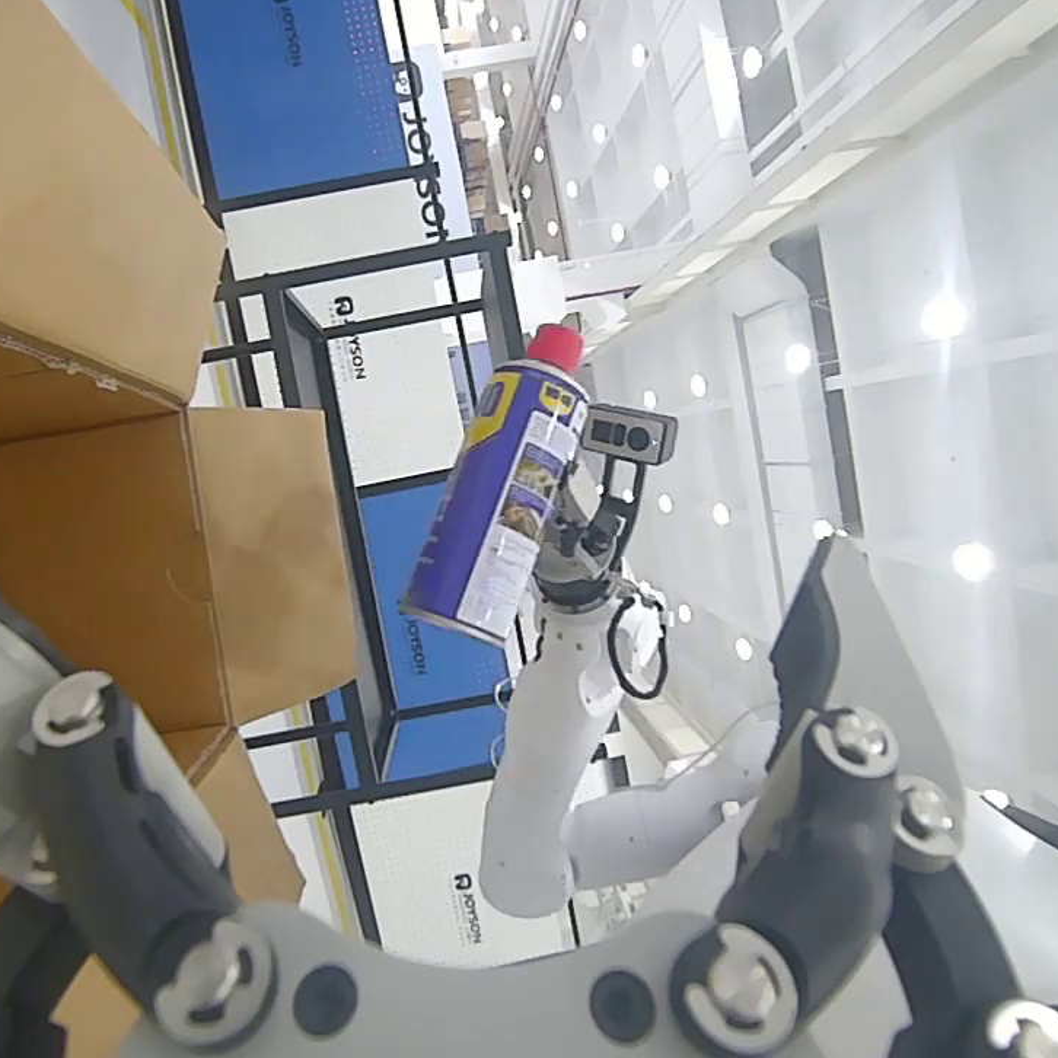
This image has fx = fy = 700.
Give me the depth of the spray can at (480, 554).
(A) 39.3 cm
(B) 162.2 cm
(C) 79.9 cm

(A)

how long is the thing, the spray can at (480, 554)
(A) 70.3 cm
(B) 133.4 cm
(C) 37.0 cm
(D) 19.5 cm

(D)

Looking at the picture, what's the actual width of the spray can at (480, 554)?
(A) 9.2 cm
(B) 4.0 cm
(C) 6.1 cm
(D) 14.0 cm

(C)

